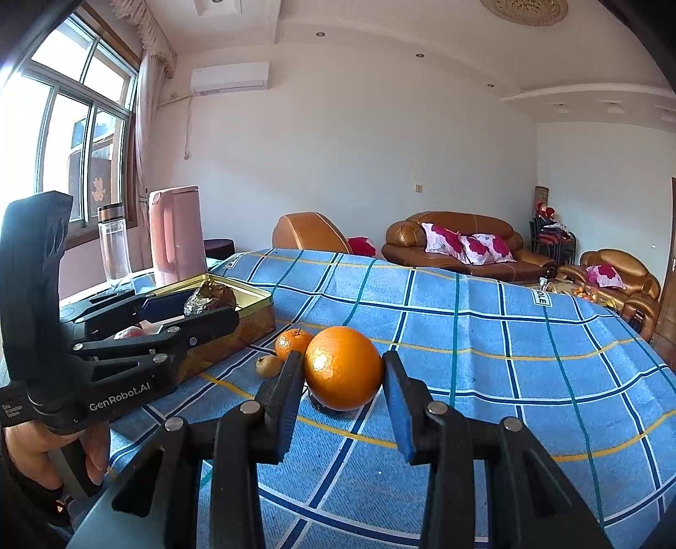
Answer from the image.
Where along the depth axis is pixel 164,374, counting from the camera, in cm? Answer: 9.1 cm
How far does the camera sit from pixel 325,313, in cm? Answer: 39.1 cm
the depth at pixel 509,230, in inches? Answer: 112.3 in
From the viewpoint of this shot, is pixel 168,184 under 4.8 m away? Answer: Yes
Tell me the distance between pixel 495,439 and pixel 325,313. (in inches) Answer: 13.3 in
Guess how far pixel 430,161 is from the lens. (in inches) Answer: 104.3 in
